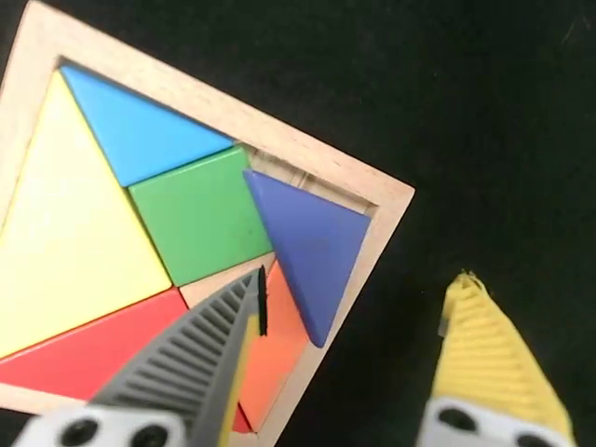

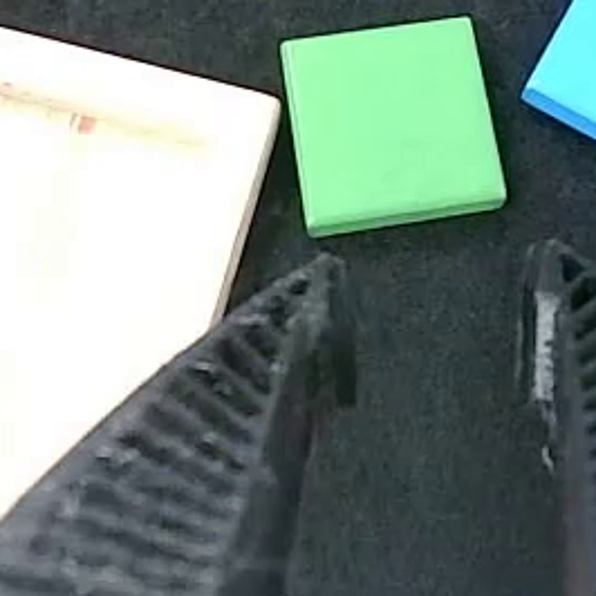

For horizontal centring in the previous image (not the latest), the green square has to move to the right.
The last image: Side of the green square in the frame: right.
